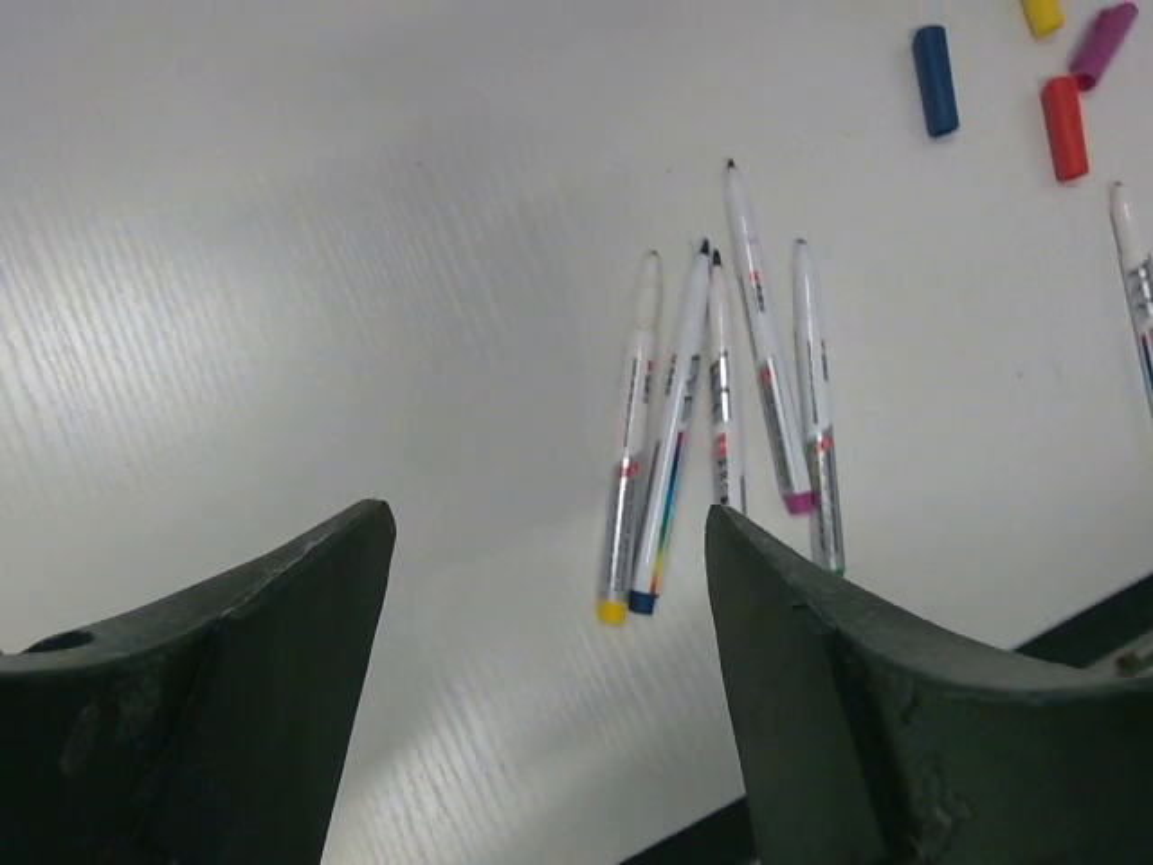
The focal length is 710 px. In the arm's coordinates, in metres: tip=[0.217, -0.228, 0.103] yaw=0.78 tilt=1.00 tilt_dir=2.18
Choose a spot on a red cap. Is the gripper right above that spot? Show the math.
Red cap: pixel (1058, 94)
Spot straight below the gripper: (514, 520)
Gap right in the picture ≈ 0.224 m
Gap up in the picture ≈ 0.177 m
Picture right, in the arm's axes = (cos(yaw), sin(yaw)) = (cos(0.78), sin(0.78)) = (0.711, 0.703)
Picture up, in the arm's axes = (-sin(yaw), cos(yaw)) = (-0.703, 0.711)
Move = gap right · picture right + gap up · picture up = 0.224 · (0.711, 0.703) + 0.177 · (-0.703, 0.711) = (0.035, 0.283) m
New position = tip + move = (0.217, -0.228) + (0.035, 0.283) = (0.252, 0.055) m
Length of the move = √(0.035² + 0.283²) = 0.285 m
Lined up (within 0.02 m)? 0.285 ≥ 0.02, so no
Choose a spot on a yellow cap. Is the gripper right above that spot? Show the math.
Yellow cap: pixel (609, 611)
Spot straight below the gripper: (514, 520)
Gap right in the picture ≈ 0.032 m
Gap up in the picture ≈ -0.030 m
Picture right, in the arm's axes = (cos(yaw), sin(yaw)) = (cos(0.78), sin(0.78)) = (0.711, 0.703)
Picture up, in the arm's axes = (-sin(yaw), cos(yaw)) = (-0.703, 0.711)
Move = gap right · picture right + gap up · picture up = 0.032 · (0.711, 0.703) + (-0.030) · (-0.703, 0.711) = (0.044, 0.001) m
New position = tip + move = (0.217, -0.228) + (0.044, 0.001) = (0.261, -0.227) m
Length of the move = √(0.044² + 0.001²) = 0.044 m
Lined up (within 0.02 m)? 0.044 ≥ 0.02, so no
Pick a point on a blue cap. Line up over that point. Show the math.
Blue cap: pixel (930, 45)
Spot straight below the gripper: (514, 520)
Gap right in the picture ≈ 0.162 m
Gap up in the picture ≈ 0.188 m
Picture right, in the arm's axes = (cos(yaw), sin(yaw)) = (cos(0.78), sin(0.78)) = (0.711, 0.703)
Picture up, in the arm's axes = (-sin(yaw), cos(yaw)) = (-0.703, 0.711)
Move = gap right · picture right + gap up · picture up = 0.162 · (0.711, 0.703) + 0.188 · (-0.703, 0.711) = (-0.017, 0.248) m
New position = tip + move = (0.217, -0.228) + (-0.017, 0.248) = (0.200, 0.020) m
Length of the move = √((-0.017)² + 0.248²) = 0.249 m
Already lined up (within 0.02 m)? 0.249 ≥ 0.02, so no
